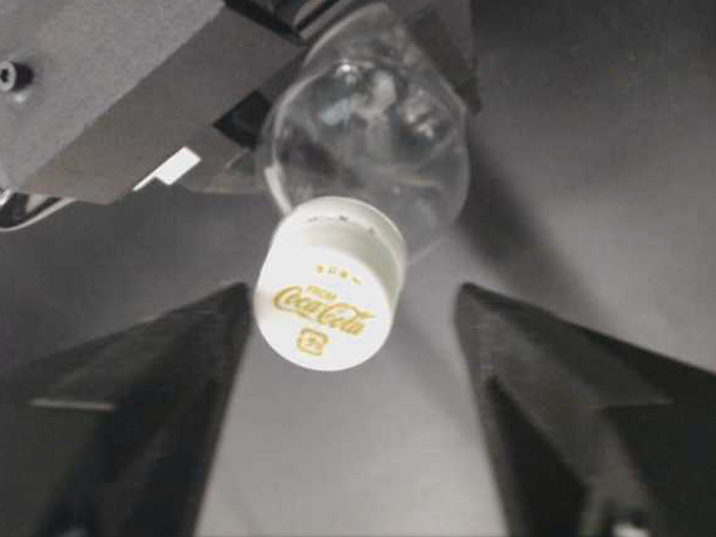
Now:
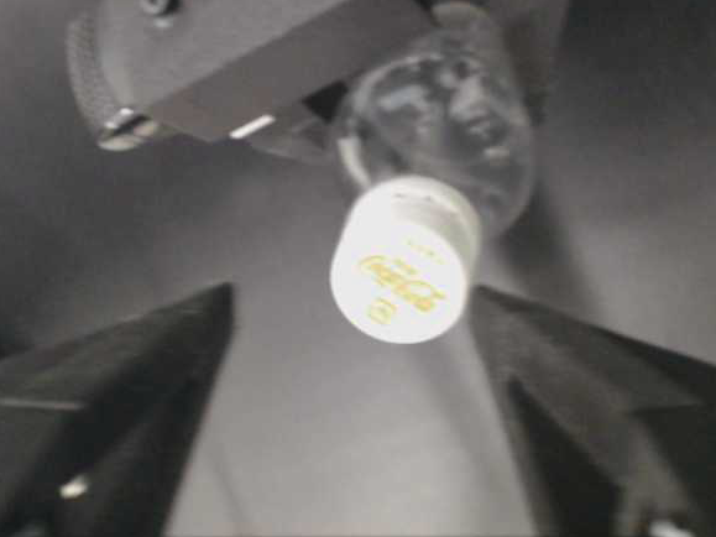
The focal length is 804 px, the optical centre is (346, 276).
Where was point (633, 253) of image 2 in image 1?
[608, 219]
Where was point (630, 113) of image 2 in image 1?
[573, 80]
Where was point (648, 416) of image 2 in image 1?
on the gripper
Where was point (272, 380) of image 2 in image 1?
[277, 413]
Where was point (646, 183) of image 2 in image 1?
[605, 147]
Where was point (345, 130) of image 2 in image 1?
[269, 158]
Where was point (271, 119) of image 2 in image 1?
[198, 159]
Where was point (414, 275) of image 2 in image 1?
[335, 300]
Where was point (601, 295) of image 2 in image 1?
[585, 267]
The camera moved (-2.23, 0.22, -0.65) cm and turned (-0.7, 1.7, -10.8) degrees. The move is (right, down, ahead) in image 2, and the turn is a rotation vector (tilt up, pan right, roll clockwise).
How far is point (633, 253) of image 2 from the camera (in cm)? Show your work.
In image 1: (608, 219)
Lens distortion: small
Corrected for the turn = (608, 219) rotated by (0.7, -1.7, 10.8) degrees = (589, 257)
Shift in x = 589 − 633 = -44 px
Pixels from centre = 589 − 346 = 243 px
Depth = (focal length × move right − pixels from centre × move ahead) / shift = (804 × (-2.23) − 243 × (-0.65)) / (-44) = (-1792.92 − (-157.95)) / (-44) = -1634.97 / (-44) = 37.2 cm
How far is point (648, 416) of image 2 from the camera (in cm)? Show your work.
In image 1: it moves with the camera, so can't triangulate
Estimated depth ≈ 8.7 cm
